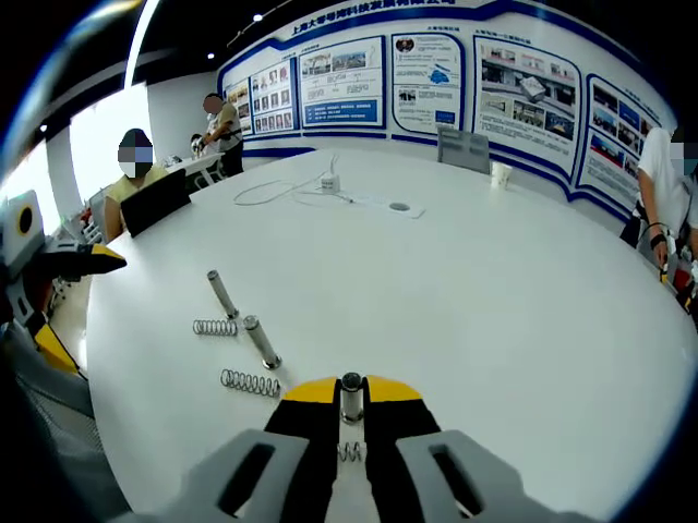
camera range to point [183, 122] = 2.75 m.
true distance point [442, 149] to point [347, 342] = 1.72 m.
camera proximity point [176, 278] vs point [347, 342] = Point [347, 342].
3D distance between point [514, 177] and point [176, 278] = 2.21 m.
estimated 3D distance, point [183, 122] to point [316, 126] = 2.95 m.
deeper of point [442, 149] and point [289, 87] = Point [289, 87].
point [514, 177] compared to point [316, 126], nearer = Point [514, 177].
